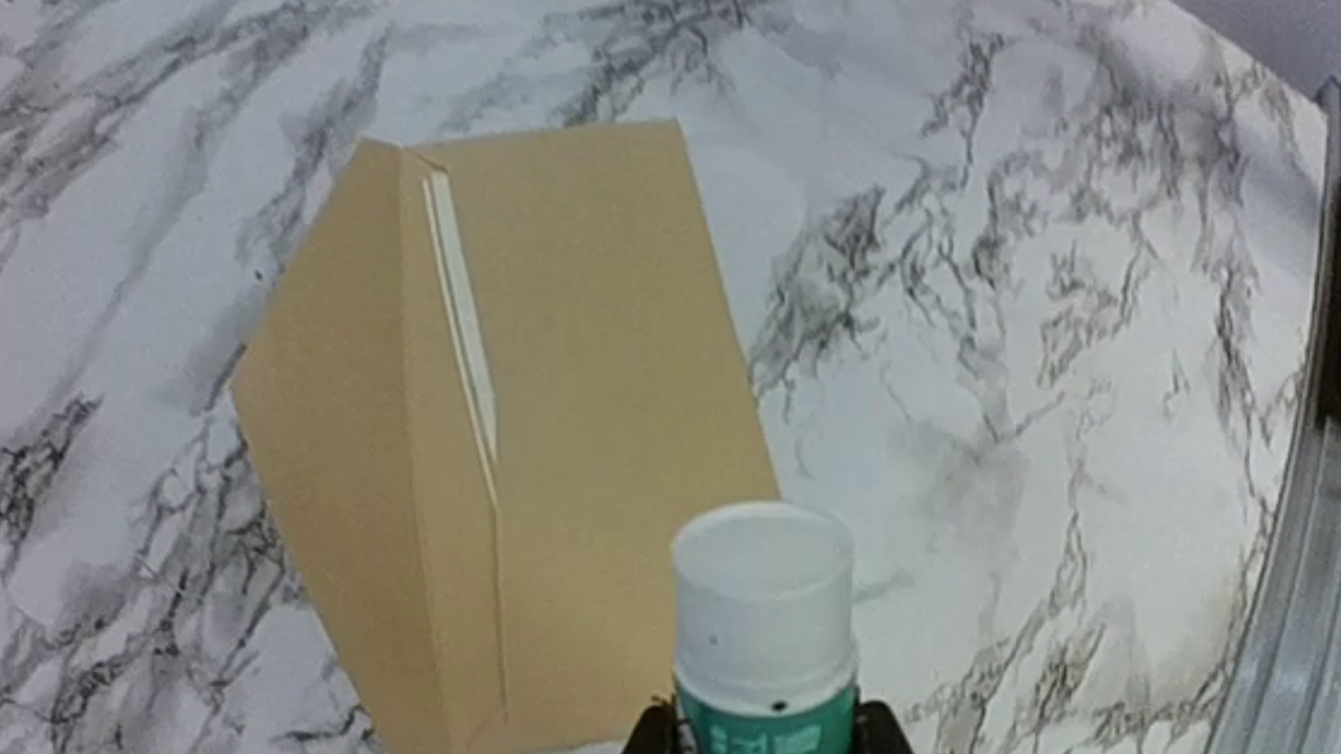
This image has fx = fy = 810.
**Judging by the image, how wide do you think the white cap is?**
16 mm.

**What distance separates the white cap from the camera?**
73 mm.

